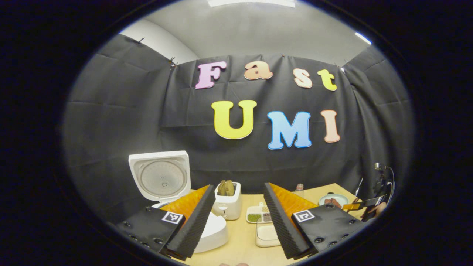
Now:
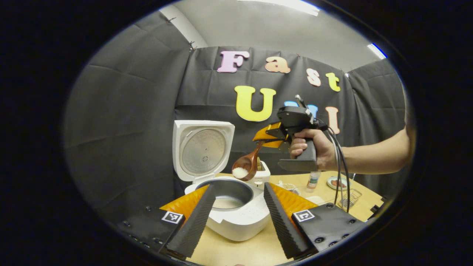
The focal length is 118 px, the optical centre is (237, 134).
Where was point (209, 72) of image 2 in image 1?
[188, 90]
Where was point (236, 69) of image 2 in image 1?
[213, 83]
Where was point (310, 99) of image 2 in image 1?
[301, 104]
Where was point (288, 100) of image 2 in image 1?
[272, 110]
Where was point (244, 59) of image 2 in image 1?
[222, 70]
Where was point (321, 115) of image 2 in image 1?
[315, 122]
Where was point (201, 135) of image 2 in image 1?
[153, 166]
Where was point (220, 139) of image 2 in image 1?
[174, 168]
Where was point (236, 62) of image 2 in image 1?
[213, 75]
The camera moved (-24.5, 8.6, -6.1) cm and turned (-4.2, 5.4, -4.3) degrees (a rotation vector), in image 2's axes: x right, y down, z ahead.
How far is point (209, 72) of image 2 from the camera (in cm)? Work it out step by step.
Match in image 1: (188, 90)
Lens distortion: too large to triangulate
Depth by eye ~ 92.7 cm
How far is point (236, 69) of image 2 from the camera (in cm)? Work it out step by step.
Match in image 1: (213, 83)
Lens distortion: too large to triangulate
Depth by eye ~ 93.4 cm
